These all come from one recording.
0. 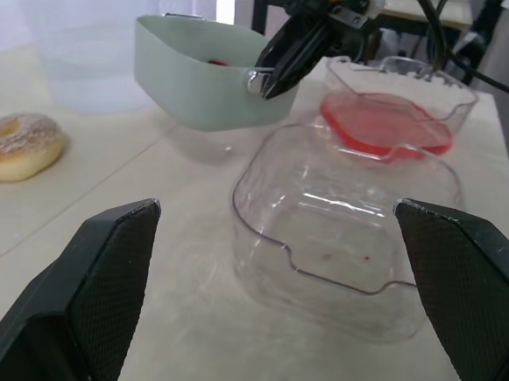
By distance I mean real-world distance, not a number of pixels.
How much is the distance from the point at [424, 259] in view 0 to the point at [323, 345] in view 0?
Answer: about 15.8cm
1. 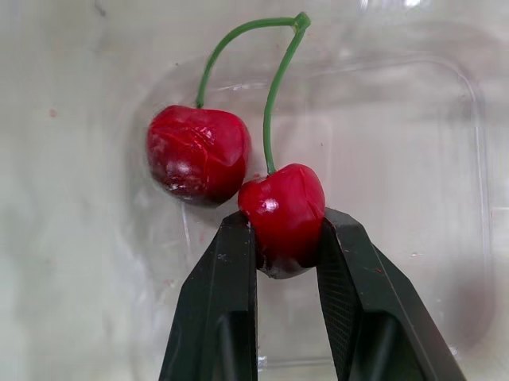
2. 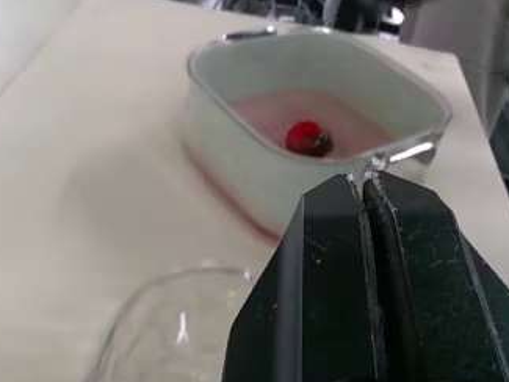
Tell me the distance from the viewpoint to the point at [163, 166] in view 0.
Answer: about 35.6cm
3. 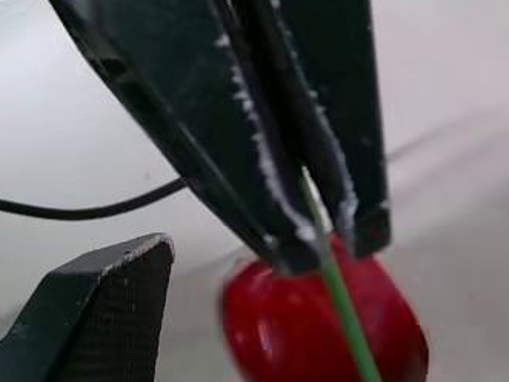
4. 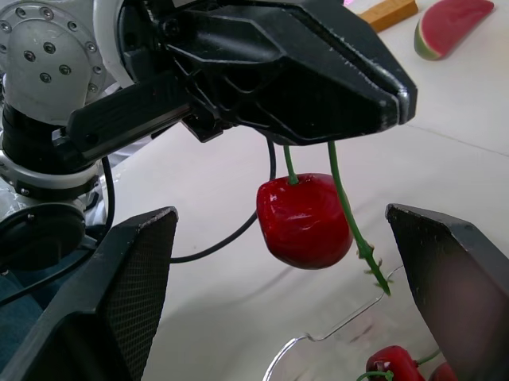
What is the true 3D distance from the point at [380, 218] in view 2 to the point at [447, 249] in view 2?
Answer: about 1.0cm
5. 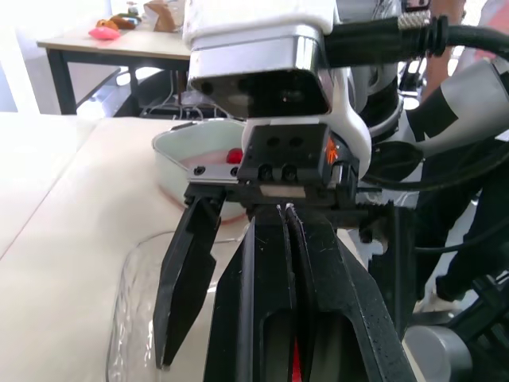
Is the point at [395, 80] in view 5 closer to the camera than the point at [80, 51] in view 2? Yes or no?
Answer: yes
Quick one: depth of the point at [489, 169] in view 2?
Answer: about 48.9cm
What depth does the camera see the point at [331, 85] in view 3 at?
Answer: about 6.1cm
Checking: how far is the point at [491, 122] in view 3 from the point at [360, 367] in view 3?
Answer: about 23.3cm
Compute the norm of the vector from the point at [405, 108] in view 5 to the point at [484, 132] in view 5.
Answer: about 6.8cm
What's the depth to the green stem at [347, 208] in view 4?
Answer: about 9.3cm
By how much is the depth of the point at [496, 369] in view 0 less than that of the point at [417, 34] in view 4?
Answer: 37.2cm
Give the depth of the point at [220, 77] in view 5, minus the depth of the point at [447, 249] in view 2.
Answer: 2.3cm
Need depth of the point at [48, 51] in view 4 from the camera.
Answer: about 15.7cm
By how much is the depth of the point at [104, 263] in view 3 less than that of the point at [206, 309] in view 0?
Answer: 15.5cm
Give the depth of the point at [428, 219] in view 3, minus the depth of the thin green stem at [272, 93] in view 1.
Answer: 16.3cm
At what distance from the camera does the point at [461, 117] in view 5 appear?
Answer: about 26.9cm
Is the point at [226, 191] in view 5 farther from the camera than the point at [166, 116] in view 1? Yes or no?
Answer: yes
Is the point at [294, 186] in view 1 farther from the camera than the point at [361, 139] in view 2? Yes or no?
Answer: no
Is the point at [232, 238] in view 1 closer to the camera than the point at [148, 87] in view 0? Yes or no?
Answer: yes
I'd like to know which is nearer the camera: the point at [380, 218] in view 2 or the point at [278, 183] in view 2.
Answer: the point at [380, 218] in view 2
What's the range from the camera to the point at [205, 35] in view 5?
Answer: about 9.4cm
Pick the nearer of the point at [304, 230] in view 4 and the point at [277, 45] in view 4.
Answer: the point at [277, 45] in view 4
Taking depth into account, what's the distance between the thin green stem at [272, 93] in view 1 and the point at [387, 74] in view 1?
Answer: about 3.5cm
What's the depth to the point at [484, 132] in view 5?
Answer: about 26.9cm
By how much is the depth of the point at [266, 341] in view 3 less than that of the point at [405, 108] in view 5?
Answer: 22.3cm
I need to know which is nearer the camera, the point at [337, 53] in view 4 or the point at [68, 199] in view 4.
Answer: the point at [337, 53] in view 4
